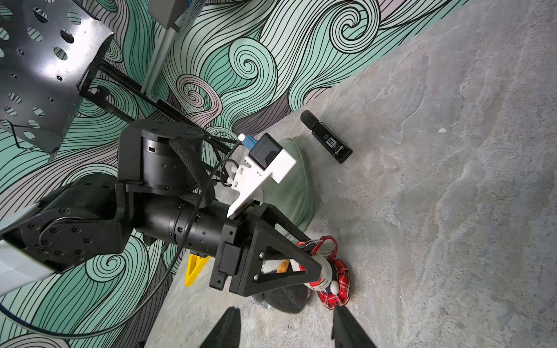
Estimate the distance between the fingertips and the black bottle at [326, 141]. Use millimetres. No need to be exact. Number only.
312
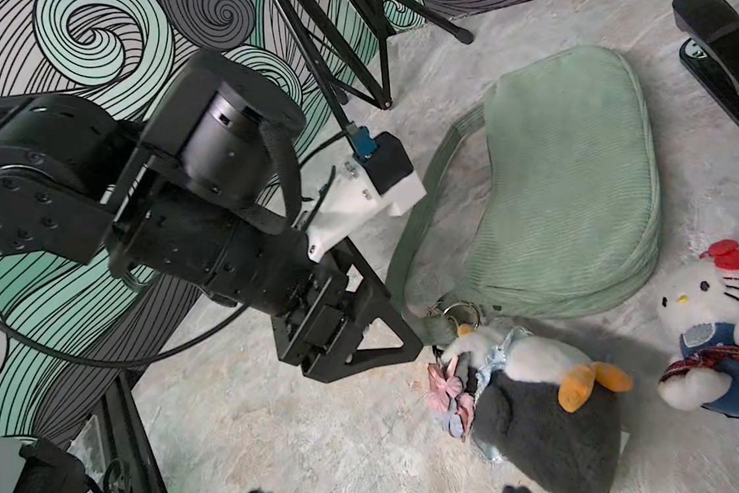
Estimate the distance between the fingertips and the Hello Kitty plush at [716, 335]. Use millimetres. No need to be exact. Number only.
221
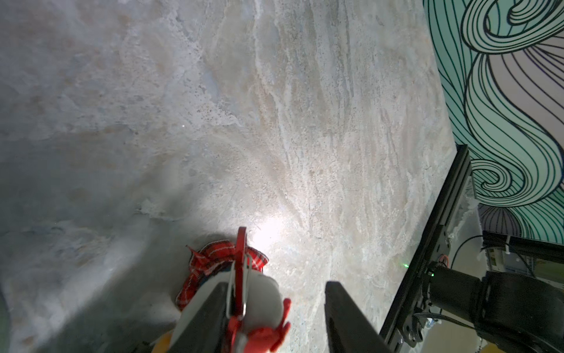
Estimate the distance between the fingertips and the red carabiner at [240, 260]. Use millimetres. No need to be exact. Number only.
24
